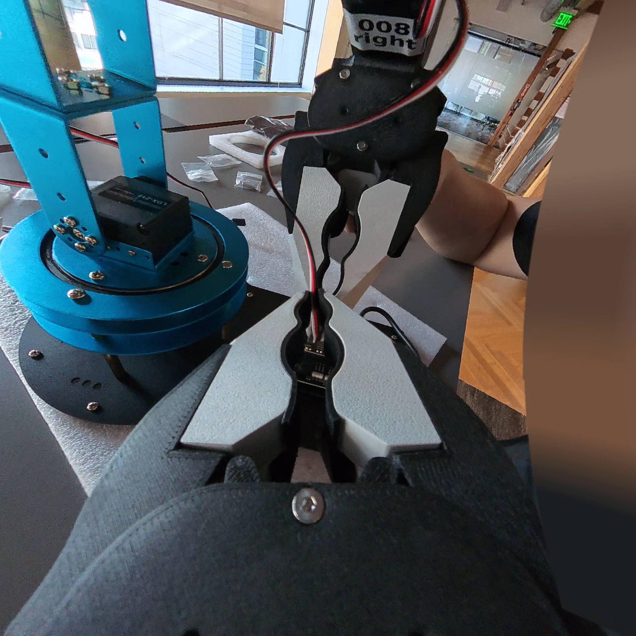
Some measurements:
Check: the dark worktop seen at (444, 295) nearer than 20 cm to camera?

no

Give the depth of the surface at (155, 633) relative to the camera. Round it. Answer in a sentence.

From the lens, the surface at (155, 633) is about 4 cm away.

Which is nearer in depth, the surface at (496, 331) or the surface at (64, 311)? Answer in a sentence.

Between the surface at (496, 331) and the surface at (64, 311), the one that comes first in depth is the surface at (64, 311).

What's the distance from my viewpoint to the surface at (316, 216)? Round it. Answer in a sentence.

The distance from the camera to the surface at (316, 216) is 16 cm.

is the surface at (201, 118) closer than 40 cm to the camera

no

